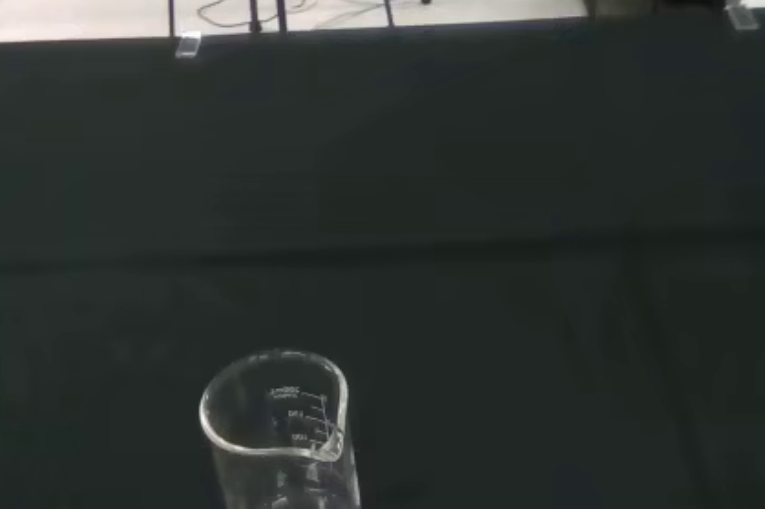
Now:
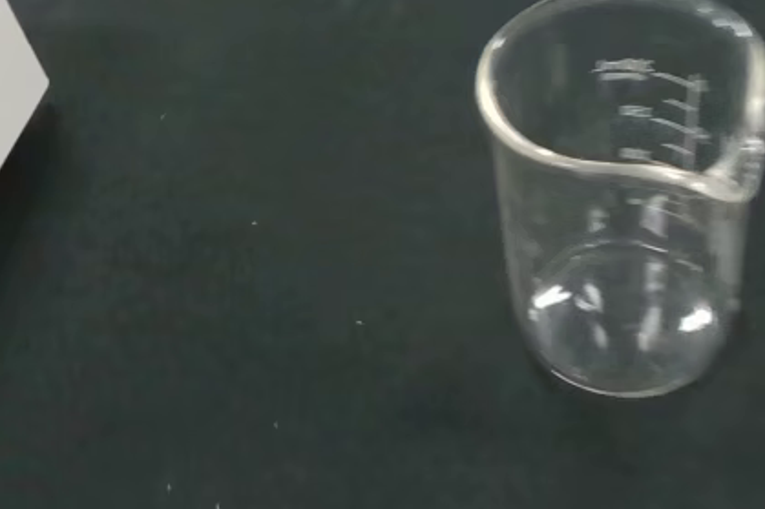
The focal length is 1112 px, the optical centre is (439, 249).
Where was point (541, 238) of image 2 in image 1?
[246, 496]
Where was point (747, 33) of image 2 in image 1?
[338, 373]
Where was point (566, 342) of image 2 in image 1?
out of view
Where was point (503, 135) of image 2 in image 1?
[214, 440]
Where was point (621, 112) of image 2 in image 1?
[289, 414]
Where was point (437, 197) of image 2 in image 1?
[187, 475]
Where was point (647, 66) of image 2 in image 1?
[296, 390]
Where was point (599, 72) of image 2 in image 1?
[272, 395]
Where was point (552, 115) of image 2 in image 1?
[244, 425]
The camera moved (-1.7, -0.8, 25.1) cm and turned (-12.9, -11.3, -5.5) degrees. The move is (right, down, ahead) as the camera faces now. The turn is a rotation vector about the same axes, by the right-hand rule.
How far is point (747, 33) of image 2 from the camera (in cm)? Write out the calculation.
In image 1: (338, 373)
Lens distortion: small
Without the rotation = (338, 373) rotated by (12.9, 11.3, 5.5) degrees = (559, 121)
Parallax in x = 559 − 747 = -188 px
Pixels from centre = 559 − 439 = 120 px
Depth = (focal length × move right − pixels from centre × move ahead) / parallax = (1112 × (-1.7) − 120 × 25.1) / (-188) = (-1890.4 − 3012) / (-188) = -4902.4 / (-188) = 26.1 cm
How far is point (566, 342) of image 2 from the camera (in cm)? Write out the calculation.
In image 1: out of view, so can't triangulate
Depth by eye ≈ 31.1 cm
